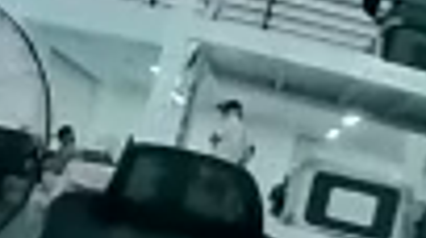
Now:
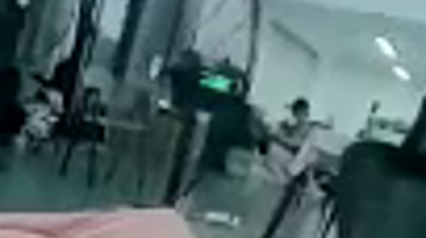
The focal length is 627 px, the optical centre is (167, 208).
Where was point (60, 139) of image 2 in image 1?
out of view
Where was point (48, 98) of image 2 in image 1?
out of view
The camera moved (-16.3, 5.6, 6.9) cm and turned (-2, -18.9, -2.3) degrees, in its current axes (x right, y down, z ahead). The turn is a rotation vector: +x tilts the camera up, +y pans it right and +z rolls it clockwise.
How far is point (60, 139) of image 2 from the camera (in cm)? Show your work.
In image 1: out of view, so can't triangulate
Depth ≈ 486.0 cm
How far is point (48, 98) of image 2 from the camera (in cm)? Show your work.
In image 1: out of view, so can't triangulate
Depth ≈ 489.6 cm
